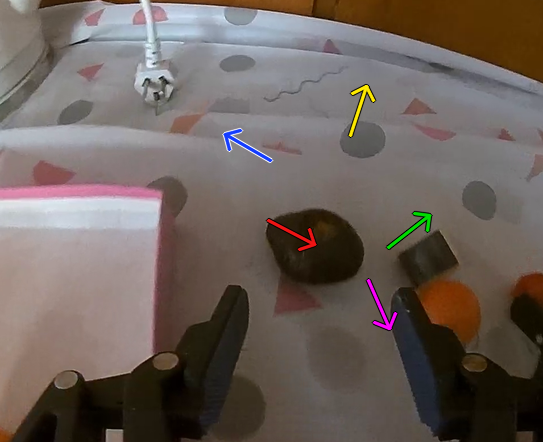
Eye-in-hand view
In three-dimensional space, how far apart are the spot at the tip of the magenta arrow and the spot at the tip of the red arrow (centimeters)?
Just about 6.1 centimetres.
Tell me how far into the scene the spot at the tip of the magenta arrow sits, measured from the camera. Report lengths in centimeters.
The camera is 17.0 centimetres from the spot at the tip of the magenta arrow.
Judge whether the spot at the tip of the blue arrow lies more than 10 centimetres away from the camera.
yes
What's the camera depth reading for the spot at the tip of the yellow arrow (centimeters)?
Estimated at 27.2 centimetres.
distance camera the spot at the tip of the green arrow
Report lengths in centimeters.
Estimated at 21.3 centimetres.
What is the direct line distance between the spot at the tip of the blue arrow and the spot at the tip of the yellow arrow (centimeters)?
About 13.6 centimetres.
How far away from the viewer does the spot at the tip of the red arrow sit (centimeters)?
Looks like 16.7 centimetres.
